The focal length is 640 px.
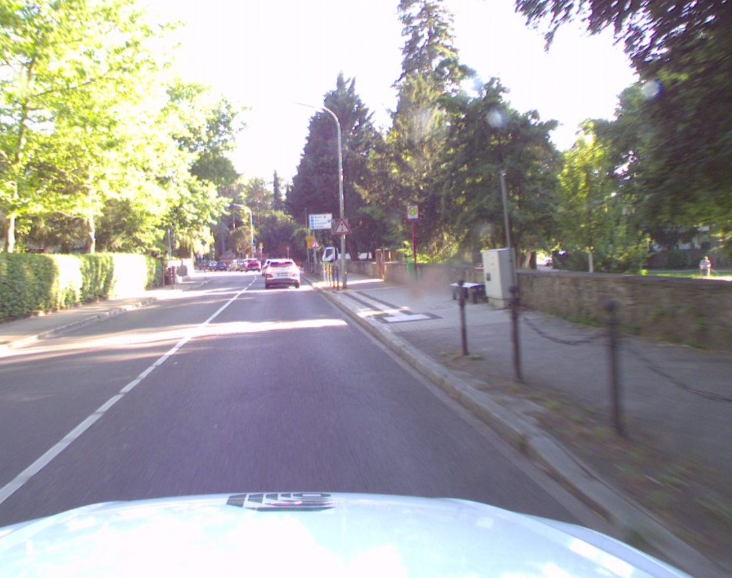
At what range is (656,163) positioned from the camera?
13594 mm

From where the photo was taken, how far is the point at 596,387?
6.92 meters

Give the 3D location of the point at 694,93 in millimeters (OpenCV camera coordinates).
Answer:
(5801, -3526, 12426)

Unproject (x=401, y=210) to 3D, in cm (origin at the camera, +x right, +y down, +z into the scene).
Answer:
(136, -360, 2959)

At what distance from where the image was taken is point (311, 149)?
2254 inches

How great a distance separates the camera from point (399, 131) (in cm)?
2935

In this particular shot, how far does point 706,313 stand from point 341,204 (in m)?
48.7

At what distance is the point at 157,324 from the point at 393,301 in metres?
6.94

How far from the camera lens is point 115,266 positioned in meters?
27.7

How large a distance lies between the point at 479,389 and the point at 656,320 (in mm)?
3723

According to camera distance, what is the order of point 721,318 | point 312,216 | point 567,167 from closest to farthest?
point 721,318, point 567,167, point 312,216

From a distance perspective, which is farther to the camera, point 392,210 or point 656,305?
point 392,210

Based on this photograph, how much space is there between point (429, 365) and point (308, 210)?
173ft

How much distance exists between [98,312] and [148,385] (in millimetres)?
14387

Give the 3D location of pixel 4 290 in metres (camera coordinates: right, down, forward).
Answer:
(-9.85, 0.06, 16.01)

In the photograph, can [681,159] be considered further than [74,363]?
Yes

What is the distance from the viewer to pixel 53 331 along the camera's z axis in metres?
15.0

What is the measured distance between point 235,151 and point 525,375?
43.1 meters

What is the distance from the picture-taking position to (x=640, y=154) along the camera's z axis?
44.0 feet

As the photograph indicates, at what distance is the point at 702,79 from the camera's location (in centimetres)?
1185

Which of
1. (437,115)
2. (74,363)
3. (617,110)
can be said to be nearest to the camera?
(74,363)

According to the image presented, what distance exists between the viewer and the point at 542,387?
7.02 m

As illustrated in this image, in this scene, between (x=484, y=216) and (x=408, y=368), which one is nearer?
(x=408, y=368)
